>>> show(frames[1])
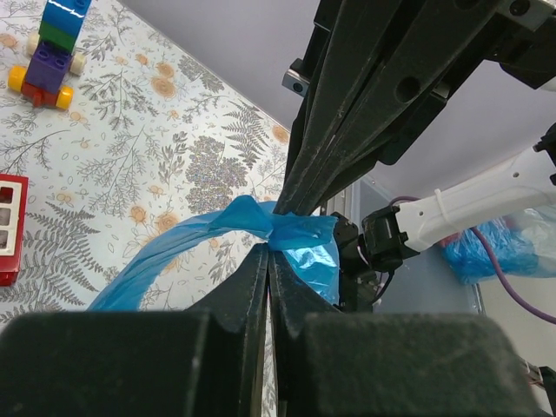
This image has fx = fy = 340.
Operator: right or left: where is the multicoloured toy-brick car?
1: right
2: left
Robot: 2: left
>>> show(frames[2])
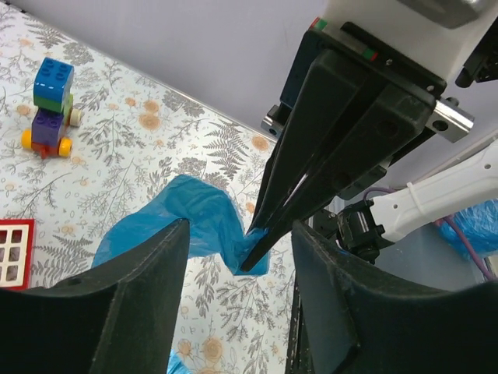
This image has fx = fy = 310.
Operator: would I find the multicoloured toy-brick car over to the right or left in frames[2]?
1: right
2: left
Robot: 2: left
